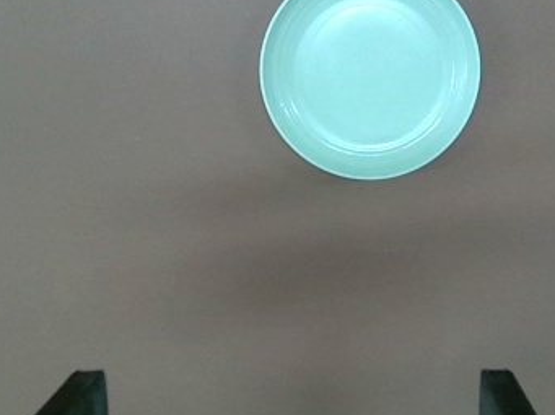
**Question:** Is the green plate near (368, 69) right of the gripper or left of it?
a) left b) right
**Answer:** b)

**Question:** how far do I still have to push forward to be even with the green plate
a) 43cm b) 86cm c) 123cm d) 61cm
**Answer:** a)

